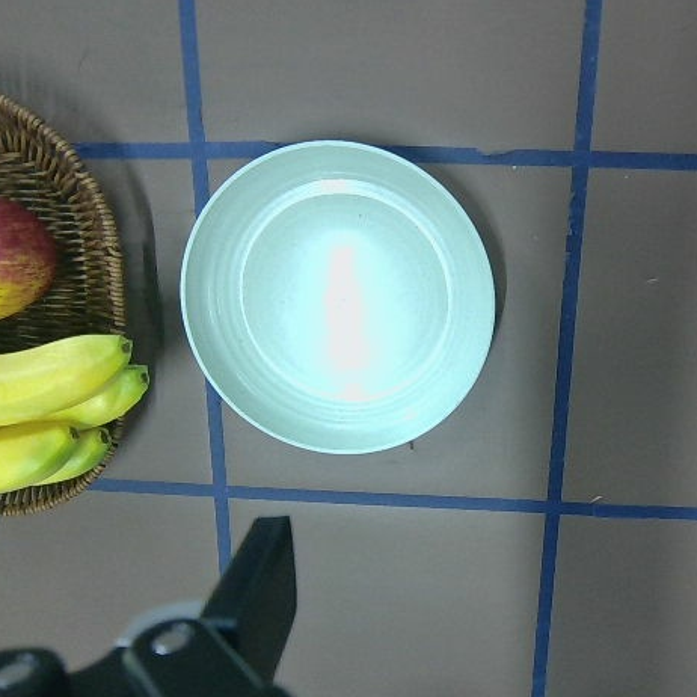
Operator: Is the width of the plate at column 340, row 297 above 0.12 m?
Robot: Yes.
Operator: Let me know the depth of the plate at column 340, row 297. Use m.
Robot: 0.457 m.
